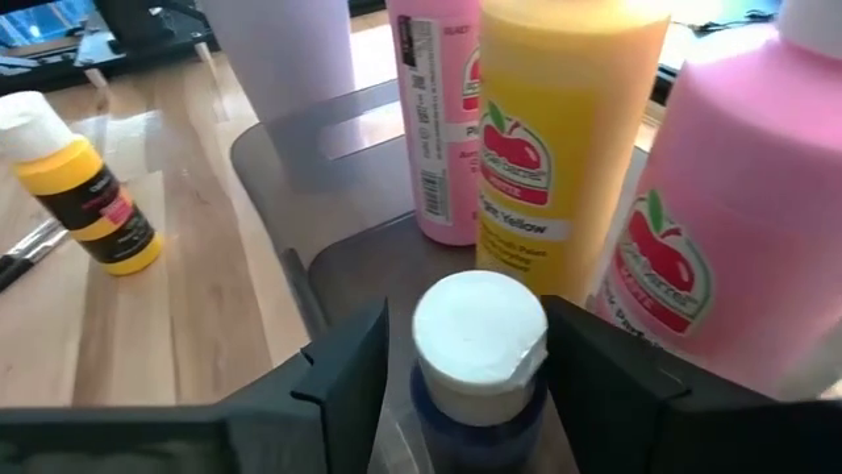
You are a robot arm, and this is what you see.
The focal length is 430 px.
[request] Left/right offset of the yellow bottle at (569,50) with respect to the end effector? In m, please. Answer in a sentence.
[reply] The left/right displacement of the yellow bottle at (569,50) relative to the tool tip is 0.021 m to the right.
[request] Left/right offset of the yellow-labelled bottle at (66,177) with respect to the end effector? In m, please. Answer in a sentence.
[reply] The left/right displacement of the yellow-labelled bottle at (66,177) relative to the tool tip is 0.181 m to the left.
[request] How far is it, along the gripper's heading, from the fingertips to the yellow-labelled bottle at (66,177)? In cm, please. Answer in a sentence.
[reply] The approach-axis offset between the TCP and the yellow-labelled bottle at (66,177) is 9.9 cm.
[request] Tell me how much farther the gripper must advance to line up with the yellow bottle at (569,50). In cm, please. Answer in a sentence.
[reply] Depth-wise, along the approach, the yellow bottle at (569,50) lies in front of the fingers by 1.0 cm.
